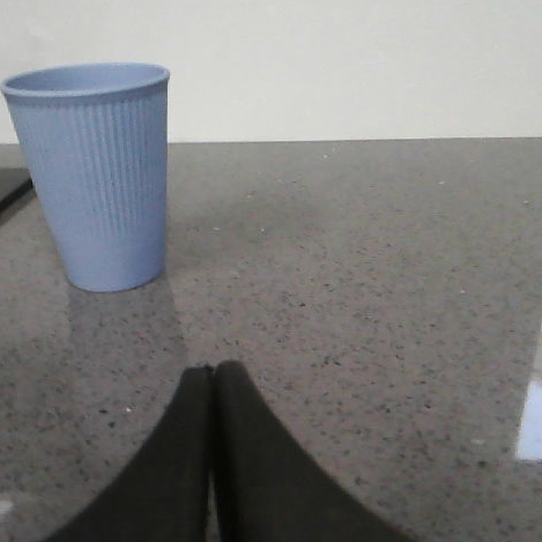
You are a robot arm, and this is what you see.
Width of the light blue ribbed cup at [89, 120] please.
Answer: 6.6 centimeters
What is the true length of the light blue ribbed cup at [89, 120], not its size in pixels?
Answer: 12.3 centimeters
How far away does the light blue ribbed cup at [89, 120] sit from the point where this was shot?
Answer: 25.2 centimeters
